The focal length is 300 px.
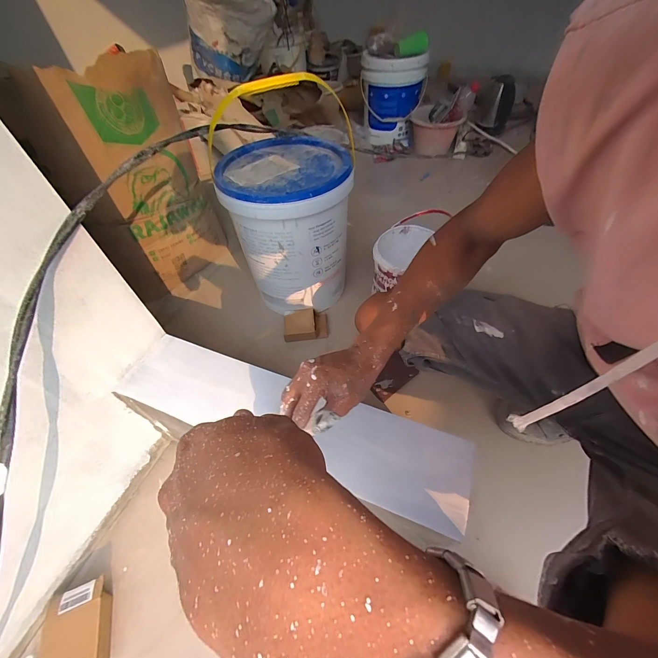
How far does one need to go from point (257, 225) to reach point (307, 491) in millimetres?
625

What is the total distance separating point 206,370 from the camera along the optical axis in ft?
1.777

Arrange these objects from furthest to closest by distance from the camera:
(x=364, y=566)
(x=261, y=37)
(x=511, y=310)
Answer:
(x=261, y=37) > (x=511, y=310) > (x=364, y=566)

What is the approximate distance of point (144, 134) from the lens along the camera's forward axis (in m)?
0.712

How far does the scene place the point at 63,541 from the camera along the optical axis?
0.518 metres

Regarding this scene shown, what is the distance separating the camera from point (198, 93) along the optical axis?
1.390 meters

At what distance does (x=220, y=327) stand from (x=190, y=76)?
195.8 centimetres

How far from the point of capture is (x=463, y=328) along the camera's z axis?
487 millimetres

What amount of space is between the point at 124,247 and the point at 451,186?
1.483m

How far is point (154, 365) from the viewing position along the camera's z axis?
54.8 centimetres

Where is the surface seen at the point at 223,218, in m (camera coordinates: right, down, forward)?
(-0.378, -0.398, 1.080)

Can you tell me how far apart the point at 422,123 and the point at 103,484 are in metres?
1.738

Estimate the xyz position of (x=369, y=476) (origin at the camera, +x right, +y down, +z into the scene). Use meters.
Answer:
(0.057, 0.207, 0.422)

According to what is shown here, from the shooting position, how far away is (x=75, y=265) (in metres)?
0.408

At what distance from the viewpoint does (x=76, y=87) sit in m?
0.596

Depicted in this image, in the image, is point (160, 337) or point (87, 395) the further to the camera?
point (160, 337)

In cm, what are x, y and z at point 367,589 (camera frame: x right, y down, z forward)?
(1.0, 6.8, 7.8)

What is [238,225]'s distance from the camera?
666 mm

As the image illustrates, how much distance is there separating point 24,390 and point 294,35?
106.48 inches

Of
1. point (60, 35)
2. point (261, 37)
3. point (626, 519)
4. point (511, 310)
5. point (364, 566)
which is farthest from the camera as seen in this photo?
point (261, 37)

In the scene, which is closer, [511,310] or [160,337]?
[511,310]

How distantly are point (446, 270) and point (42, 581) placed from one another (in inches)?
32.08

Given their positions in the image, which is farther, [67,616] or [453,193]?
[453,193]
